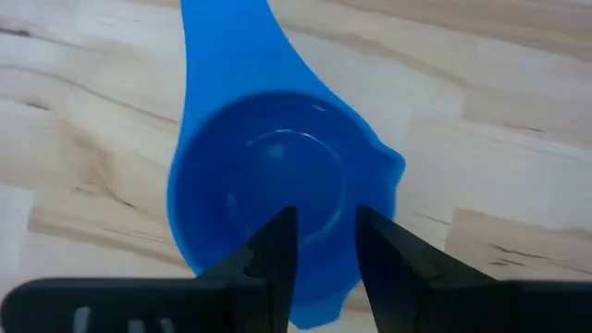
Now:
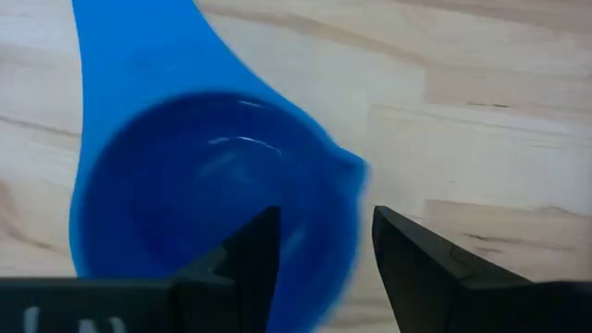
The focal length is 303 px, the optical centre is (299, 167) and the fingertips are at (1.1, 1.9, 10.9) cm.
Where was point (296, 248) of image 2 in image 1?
[330, 231]
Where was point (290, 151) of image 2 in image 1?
[340, 148]
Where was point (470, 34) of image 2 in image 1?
[509, 62]
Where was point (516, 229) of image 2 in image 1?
[539, 246]
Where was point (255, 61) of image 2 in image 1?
[321, 71]
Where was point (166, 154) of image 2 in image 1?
[239, 142]
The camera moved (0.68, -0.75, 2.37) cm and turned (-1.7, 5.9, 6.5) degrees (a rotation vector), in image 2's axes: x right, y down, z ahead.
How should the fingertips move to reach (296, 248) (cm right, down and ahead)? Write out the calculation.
Same point in image 1: (330, 231)
Lens distortion: small
Without the rotation = (330, 231) rotated by (1.7, -5.9, -6.5) degrees = (305, 219)
Disparity in y = 219 − 248 = -29 px
Pixels from centre = 219 − 167 = 52 px
Depth = (focal length × move down − pixels from centre × move ahead) ÷ disparity = (303 × (-0.75) − 52 × 2.37) ÷ (-29) = (-227.25 − 123.24) ÷ (-29) = -350.49 ÷ (-29) = 12.1 cm
Right of the camera = (x − centre x) × depth ÷ focal length = (296 − 299) × 12.1 ÷ 303 = -0.1 cm
Down from the camera = (y − centre y) × depth ÷ focal length = (248 − 167) × 12.1 ÷ 303 = 3.2 cm
From the fingertips = (right, down, depth) − fingertips = (-0.1, 3.2, 12.1) − (1.1, 1.9, 10.9) = (-1.2, 1.3, 1.2) cm
Between the fingers? maybe
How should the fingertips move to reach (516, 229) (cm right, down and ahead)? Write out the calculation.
Same point in image 1: (539, 246)
Lens distortion: small
Without the rotation = (539, 246) rotated by (1.7, -5.9, -6.5) degrees = (497, 207)
Disparity in y = 207 − 229 = -22 px
Pixels from centre = 207 − 167 = 40 px
Depth = (focal length × move down − pixels from centre × move ahead) ÷ disparity = (303 × (-0.75) − 40 × 2.37) ÷ (-22) = (-227.25 − 94.8) ÷ (-22) = -322.05 ÷ (-22) = 14.6 cm
Right of the camera ≈ 10.6 cm
Down from the camera ≈ 3.1 cm
From the fingertips = (right, down, depth) − fingertips = (10.6, 3.1, 14.6) − (1.1, 1.9, 10.9) = (9.5, 1.2, 3.7) cm
Between the fingers? no
